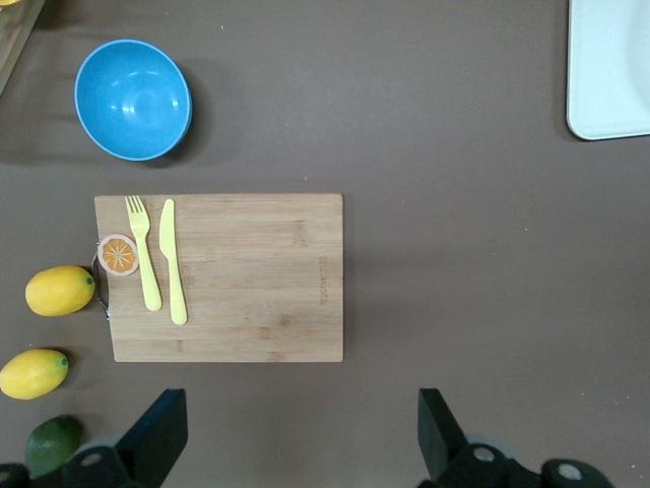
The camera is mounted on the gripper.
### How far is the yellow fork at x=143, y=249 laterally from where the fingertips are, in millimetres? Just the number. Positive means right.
-237

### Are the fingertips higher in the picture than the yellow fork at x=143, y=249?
no

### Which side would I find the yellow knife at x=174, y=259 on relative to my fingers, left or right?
left

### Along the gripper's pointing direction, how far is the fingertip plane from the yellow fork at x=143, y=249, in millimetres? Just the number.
364

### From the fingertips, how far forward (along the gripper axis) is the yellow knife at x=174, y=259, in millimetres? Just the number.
369

